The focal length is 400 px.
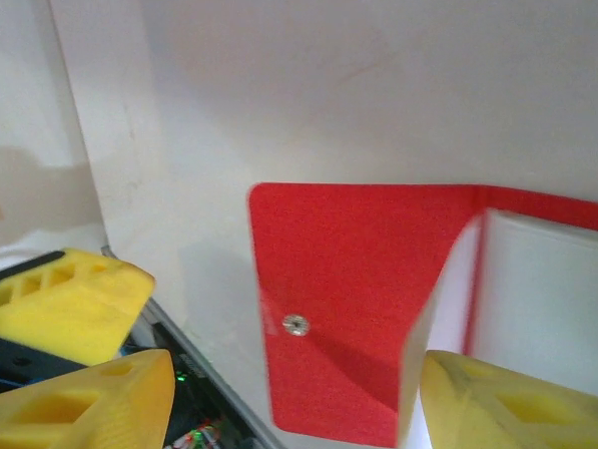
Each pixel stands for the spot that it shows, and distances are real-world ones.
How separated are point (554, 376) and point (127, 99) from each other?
34.3cm

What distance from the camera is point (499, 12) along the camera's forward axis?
3.89 inches

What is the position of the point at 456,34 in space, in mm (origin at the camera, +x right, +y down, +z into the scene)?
(43, -52, 109)

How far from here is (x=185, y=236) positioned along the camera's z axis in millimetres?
315

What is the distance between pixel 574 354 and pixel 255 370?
0.215 m

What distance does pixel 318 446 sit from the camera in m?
0.240

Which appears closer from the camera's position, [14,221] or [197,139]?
[197,139]

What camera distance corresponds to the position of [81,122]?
498 millimetres

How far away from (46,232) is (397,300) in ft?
1.835

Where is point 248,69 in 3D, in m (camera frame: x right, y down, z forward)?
(-0.024, -0.073, 0.186)

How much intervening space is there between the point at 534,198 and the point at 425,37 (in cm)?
5.5

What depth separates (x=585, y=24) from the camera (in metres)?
0.087

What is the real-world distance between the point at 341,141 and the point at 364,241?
3.9 centimetres

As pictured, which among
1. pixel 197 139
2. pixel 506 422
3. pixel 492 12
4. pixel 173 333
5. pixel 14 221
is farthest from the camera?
pixel 14 221

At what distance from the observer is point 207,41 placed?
0.680 feet

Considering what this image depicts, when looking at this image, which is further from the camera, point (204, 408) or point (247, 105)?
point (204, 408)

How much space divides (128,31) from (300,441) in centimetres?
31.4

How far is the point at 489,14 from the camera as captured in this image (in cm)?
10.1

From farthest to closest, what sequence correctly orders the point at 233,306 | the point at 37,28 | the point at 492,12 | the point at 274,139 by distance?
the point at 37,28 → the point at 233,306 → the point at 274,139 → the point at 492,12

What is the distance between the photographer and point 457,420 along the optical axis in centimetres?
7.5

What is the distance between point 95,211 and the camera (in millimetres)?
580

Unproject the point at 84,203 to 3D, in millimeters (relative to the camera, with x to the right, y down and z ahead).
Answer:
(-313, -30, 566)

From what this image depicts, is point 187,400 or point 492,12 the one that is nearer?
point 492,12
